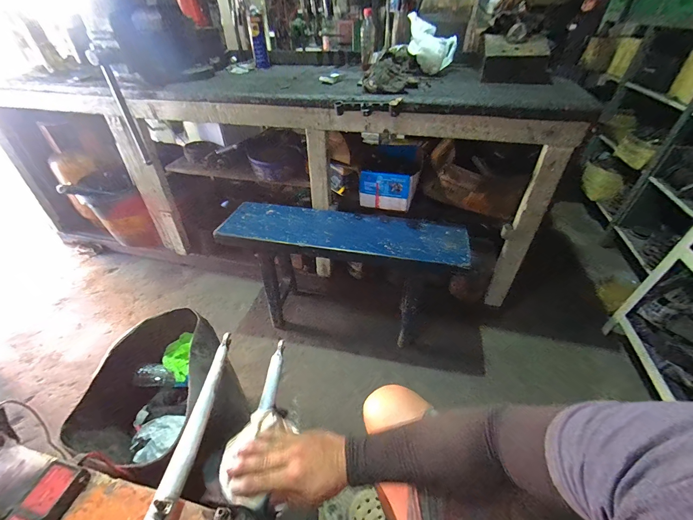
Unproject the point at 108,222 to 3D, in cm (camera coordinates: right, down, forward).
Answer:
(-117.0, -18.5, 147.8)

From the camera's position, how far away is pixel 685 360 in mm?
897

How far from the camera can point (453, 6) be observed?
4.202 ft

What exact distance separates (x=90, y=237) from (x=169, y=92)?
1125 millimetres

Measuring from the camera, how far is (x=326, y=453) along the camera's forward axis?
0.460 meters

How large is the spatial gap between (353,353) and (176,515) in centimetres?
79.5

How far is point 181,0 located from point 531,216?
2.053m

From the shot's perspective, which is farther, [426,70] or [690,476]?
[426,70]

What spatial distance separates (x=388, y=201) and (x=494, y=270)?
1.685 feet

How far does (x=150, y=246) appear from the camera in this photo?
160.8 centimetres

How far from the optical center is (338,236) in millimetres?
1011

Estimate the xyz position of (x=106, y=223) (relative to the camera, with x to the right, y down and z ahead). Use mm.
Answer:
(-1189, -183, 1493)

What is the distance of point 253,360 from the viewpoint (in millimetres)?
1133

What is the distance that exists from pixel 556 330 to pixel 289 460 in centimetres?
125.5

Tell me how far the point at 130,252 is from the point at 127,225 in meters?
0.198

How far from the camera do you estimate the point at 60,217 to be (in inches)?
65.18

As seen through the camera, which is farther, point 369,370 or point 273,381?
point 369,370

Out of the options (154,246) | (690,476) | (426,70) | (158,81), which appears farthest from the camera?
(154,246)

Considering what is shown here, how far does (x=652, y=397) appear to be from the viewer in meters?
1.005

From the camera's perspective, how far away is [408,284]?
1.309m

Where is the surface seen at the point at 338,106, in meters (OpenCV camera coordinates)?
(-0.025, -0.455, 0.895)

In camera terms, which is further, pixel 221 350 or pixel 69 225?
pixel 69 225

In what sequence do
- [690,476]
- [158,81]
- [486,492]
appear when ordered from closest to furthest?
[690,476] < [486,492] < [158,81]
